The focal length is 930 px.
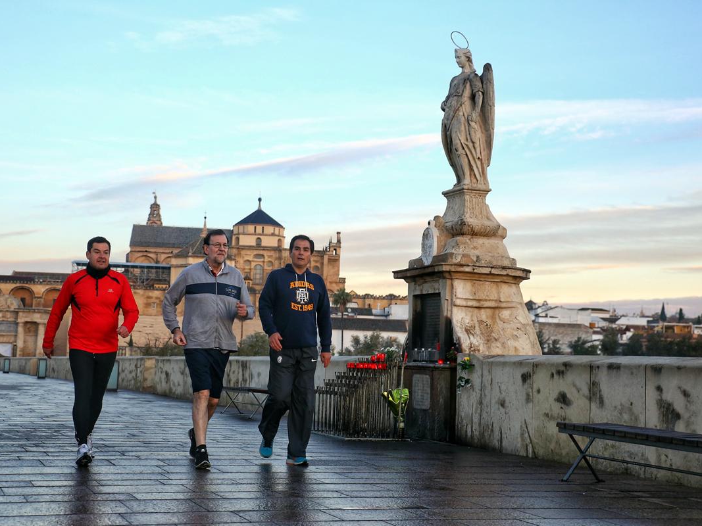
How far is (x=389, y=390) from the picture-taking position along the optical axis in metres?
9.97

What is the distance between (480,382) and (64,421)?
185 inches

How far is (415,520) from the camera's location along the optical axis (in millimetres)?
4830

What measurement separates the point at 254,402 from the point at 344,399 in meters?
5.49

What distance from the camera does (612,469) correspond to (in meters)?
7.51

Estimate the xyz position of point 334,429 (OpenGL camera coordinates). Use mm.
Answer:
(-182, -1847, -10280)

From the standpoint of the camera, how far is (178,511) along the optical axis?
4.75 m

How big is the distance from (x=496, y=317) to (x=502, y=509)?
19.6ft

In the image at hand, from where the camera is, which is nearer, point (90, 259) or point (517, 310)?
point (90, 259)

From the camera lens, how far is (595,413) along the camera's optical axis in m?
7.83

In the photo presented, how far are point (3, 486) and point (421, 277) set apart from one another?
22.8ft

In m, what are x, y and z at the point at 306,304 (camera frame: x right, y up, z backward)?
(-0.35, -0.32, -7.28)

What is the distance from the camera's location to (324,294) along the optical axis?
751 cm

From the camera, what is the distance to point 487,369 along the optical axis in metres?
9.38

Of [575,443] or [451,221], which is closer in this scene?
[575,443]

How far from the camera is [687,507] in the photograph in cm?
572

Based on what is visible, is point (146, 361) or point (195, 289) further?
point (146, 361)

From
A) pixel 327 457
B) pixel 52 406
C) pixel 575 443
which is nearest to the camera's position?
pixel 575 443

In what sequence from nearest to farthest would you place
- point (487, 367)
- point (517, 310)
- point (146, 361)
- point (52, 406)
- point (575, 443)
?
point (575, 443) < point (487, 367) < point (517, 310) < point (52, 406) < point (146, 361)

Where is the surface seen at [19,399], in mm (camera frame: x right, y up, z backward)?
(-5602, -2307, -15604)

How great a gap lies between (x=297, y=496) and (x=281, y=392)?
1.75 m

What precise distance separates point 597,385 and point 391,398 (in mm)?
2671

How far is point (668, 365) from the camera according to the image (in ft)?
23.0
